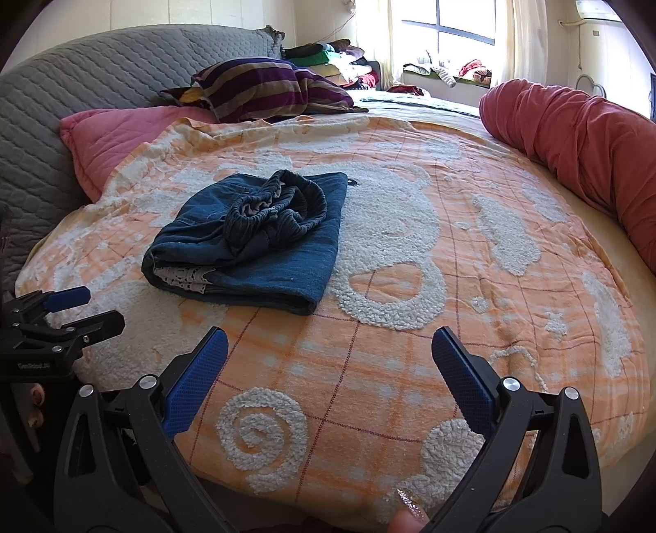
Q: Looking at this photo, would you say the spot at (296, 325) is nearer to the camera than the spot at (407, 396)?
A: nope
Q: Does the spot at (362, 86) appear closer to the camera than the spot at (518, 133) in this picture?
A: nope
Q: The spot at (362, 86) to the spot at (407, 396), how far in centimetres? Leave out the unit.
A: 207
Q: depth check: the spot at (390, 142) beyond the spot at (375, 330)?
A: yep
Q: In the actual world, the spot at (296, 325) is how far from the spot at (518, 133) in centimetres? Leave out the unit.
A: 81
